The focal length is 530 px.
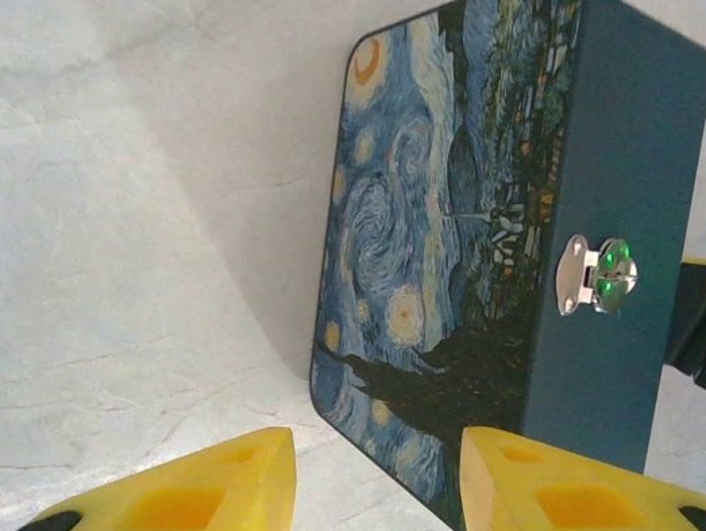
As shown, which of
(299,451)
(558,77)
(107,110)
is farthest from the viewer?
(299,451)

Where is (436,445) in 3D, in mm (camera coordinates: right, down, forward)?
(28, 60, 177)

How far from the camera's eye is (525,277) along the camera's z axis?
14.8cm

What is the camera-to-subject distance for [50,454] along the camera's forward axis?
21.1 centimetres

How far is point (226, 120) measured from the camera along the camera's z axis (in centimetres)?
22.4

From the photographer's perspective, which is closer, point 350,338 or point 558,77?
point 558,77

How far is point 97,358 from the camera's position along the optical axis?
214 mm

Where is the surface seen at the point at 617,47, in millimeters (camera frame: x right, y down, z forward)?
(75, -61, 144)

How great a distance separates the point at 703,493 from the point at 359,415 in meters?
0.442

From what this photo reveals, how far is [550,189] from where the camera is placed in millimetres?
143

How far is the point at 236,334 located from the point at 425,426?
0.326 ft

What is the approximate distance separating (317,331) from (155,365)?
7.3 cm

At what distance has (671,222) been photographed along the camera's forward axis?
0.562 feet

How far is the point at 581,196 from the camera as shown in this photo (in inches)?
5.74

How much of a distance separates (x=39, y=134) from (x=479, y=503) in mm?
193

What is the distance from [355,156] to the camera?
232mm

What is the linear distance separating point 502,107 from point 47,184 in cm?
16.3

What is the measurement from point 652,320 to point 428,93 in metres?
0.111

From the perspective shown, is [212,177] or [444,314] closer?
[444,314]

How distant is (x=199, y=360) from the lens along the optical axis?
0.234m

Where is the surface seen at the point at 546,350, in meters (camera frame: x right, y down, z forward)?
(0.055, 0.024, 0.148)

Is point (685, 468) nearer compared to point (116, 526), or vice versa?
point (116, 526)

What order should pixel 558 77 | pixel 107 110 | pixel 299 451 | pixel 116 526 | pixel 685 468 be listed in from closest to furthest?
pixel 116 526, pixel 558 77, pixel 107 110, pixel 299 451, pixel 685 468
